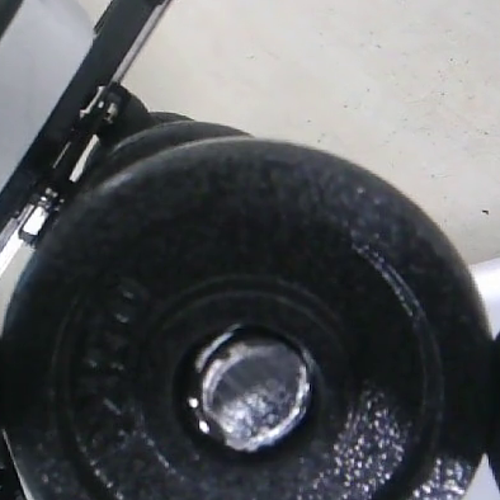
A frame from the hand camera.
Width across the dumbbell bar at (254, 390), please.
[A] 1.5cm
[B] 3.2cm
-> A
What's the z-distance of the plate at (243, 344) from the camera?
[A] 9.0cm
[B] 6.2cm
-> A
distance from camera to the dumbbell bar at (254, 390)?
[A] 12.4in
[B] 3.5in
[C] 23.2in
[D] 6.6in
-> B
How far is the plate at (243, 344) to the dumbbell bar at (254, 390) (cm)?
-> 0.6cm
